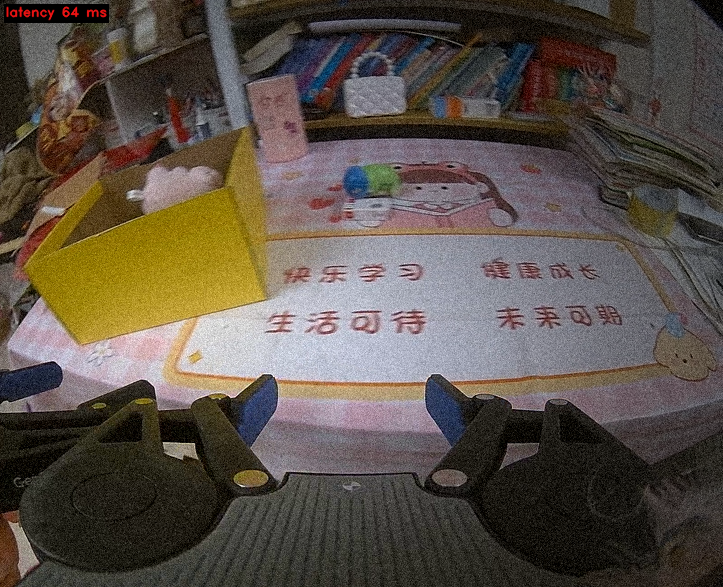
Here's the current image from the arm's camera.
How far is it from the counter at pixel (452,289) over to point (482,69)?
Best guess: 57.7 centimeters.
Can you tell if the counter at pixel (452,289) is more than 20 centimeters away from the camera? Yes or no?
yes
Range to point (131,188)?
Close to 38.1 centimeters.
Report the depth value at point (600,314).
It's roughly 24.9 centimeters from the lens.
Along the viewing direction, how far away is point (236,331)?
28.4 centimeters, roughly.
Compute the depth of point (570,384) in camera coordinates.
The depth is 20.9 centimeters.
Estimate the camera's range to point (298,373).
Depth: 24.7 centimeters.
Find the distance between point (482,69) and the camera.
Its depth is about 55.2 centimeters.
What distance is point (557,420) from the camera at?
Point (557,420) sits about 7.2 centimeters away.
